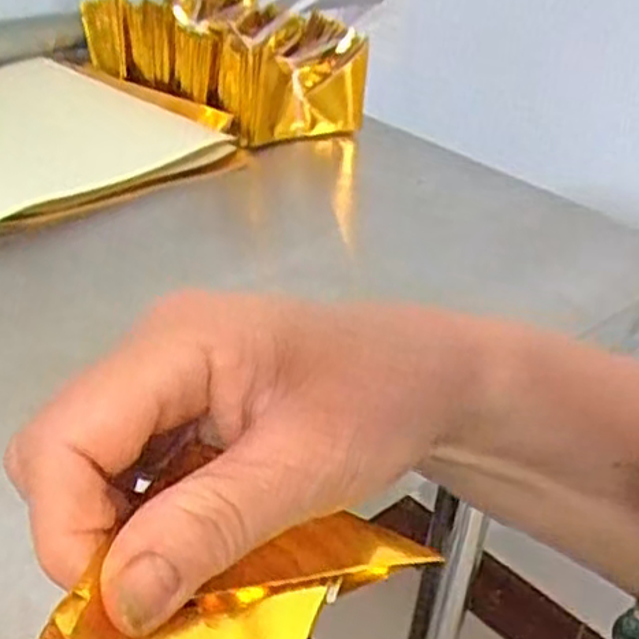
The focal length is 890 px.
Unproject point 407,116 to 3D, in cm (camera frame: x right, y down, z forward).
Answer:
(11.9, -27.5, 123.8)

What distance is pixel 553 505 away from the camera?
11.42 inches

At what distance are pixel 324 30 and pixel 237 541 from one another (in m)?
0.59

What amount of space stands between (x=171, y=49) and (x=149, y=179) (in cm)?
17.0

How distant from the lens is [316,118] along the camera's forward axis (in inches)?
27.60

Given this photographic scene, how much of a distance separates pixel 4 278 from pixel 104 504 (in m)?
0.35

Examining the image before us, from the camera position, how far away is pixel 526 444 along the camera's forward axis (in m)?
0.27

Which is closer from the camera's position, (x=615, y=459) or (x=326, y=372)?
(x=326, y=372)

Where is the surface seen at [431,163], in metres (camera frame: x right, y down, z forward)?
(0.084, -0.117, 0.682)

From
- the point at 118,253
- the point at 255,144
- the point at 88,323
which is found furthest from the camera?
the point at 255,144

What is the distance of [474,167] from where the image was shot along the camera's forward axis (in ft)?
2.25

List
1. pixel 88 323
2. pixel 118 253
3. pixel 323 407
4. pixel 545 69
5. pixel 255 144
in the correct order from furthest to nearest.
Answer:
pixel 545 69 → pixel 255 144 → pixel 118 253 → pixel 88 323 → pixel 323 407

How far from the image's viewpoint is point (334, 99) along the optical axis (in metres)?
0.70

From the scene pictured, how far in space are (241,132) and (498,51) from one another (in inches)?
18.89

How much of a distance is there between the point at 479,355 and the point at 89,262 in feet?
1.09

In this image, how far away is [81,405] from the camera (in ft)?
0.64

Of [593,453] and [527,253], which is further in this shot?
[527,253]

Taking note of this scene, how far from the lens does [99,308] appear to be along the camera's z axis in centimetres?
49.4

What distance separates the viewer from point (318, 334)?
0.22 m

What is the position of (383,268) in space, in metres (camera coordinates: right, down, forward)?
(0.041, -0.032, 0.574)

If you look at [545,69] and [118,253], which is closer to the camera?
[118,253]

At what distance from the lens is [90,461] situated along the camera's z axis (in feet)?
0.64

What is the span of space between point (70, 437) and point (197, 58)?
54.4cm
